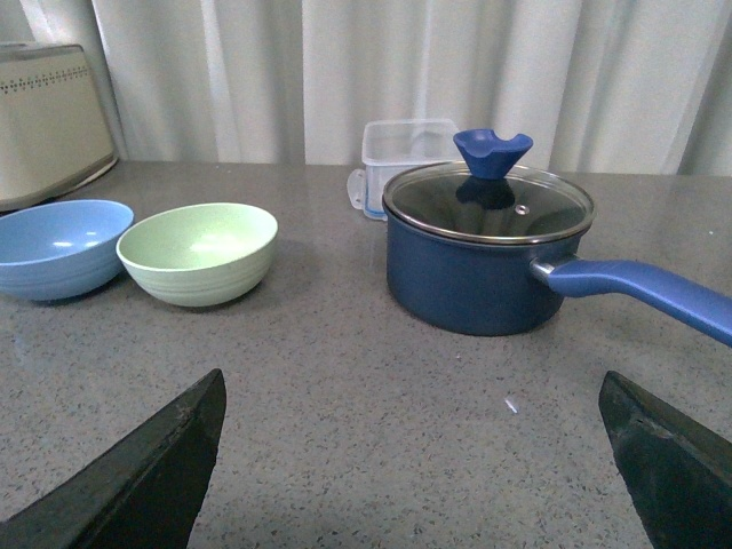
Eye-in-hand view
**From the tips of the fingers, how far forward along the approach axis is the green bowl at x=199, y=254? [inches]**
12.9

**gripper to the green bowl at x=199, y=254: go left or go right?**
left

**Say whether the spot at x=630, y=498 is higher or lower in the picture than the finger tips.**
lower

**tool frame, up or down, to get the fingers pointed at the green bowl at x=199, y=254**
down

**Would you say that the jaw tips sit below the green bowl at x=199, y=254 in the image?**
yes

